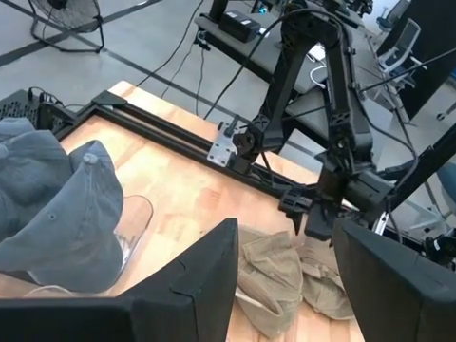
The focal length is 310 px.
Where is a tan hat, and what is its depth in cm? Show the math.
Location: (324, 294)
Endpoints: (308, 241), (332, 319)
Size in pixels = √((332 − 308)² + (319 − 241)²) = 82 px
Real size ≈ 16.2 cm
Depth = focal length × real size / size in pixels = 310 × 16.2 / 82 = 61.2 cm
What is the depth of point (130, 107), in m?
0.76
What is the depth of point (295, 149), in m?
2.58
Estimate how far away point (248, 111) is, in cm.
275.9
